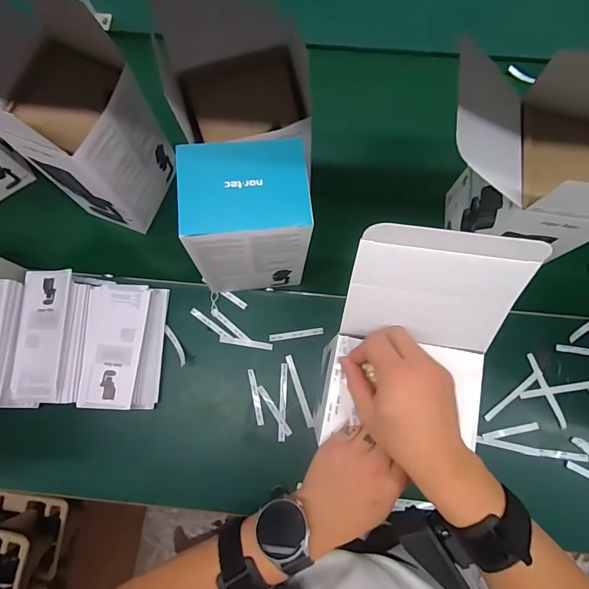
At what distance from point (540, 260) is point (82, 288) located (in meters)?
0.599

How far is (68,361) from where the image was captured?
0.555 meters

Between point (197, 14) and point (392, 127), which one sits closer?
point (197, 14)

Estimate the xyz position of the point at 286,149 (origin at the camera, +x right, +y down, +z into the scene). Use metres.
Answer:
(-0.010, -0.167, 0.439)

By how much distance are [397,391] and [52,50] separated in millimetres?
593

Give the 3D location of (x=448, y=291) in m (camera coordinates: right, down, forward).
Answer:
(0.141, -0.002, 0.345)

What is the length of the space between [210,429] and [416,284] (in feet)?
1.323

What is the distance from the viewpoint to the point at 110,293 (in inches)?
23.30

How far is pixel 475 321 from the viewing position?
1.186 feet

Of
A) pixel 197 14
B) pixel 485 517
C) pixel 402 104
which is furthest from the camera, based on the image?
pixel 402 104

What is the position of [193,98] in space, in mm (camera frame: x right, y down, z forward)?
(-127, -245, 481)

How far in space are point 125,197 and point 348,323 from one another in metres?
0.411

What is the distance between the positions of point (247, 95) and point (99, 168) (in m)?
0.212

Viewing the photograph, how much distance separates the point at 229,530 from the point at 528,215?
46.4 cm

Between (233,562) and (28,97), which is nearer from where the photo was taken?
(233,562)

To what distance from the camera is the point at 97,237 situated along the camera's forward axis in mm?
866

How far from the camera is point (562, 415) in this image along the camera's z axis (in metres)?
0.574

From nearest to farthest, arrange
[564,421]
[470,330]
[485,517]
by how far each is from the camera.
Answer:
[485,517] → [470,330] → [564,421]

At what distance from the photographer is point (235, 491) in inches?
21.96

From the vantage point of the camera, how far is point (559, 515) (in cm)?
54.8

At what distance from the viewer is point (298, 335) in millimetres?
616

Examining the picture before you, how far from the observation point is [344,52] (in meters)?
0.749
